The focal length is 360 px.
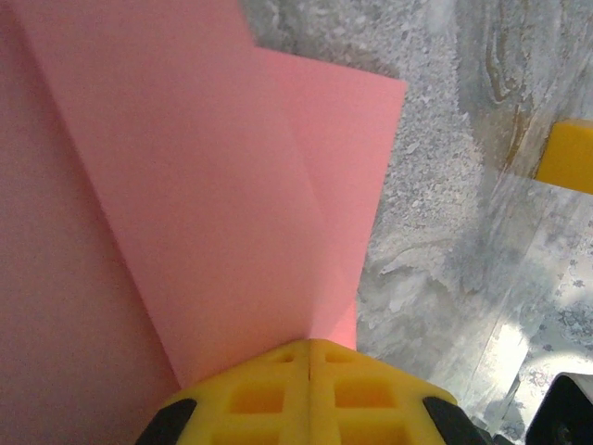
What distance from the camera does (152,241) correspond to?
0.054 metres

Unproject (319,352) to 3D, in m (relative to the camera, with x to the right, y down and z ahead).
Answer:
(0.004, 0.029, 0.081)

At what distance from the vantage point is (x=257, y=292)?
72 mm

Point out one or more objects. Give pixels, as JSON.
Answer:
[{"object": "table", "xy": [505, 352]}]

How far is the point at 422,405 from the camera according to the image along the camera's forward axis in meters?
0.061

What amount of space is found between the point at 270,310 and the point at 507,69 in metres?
0.118

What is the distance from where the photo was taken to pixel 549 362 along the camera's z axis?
0.580m

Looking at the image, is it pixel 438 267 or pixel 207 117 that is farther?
pixel 438 267

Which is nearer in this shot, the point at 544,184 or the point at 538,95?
the point at 538,95

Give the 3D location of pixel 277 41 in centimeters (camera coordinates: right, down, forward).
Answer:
(-0.4, -3.0, 6.1)

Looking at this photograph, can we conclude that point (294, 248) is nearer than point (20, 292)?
No

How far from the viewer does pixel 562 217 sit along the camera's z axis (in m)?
0.310

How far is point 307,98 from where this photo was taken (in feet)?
0.211

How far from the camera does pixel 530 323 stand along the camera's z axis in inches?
16.34

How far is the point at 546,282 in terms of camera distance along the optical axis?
0.387 m

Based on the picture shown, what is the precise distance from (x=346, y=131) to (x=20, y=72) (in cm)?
5.3

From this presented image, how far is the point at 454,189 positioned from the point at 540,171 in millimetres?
104

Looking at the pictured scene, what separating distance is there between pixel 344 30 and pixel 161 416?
7.6 centimetres
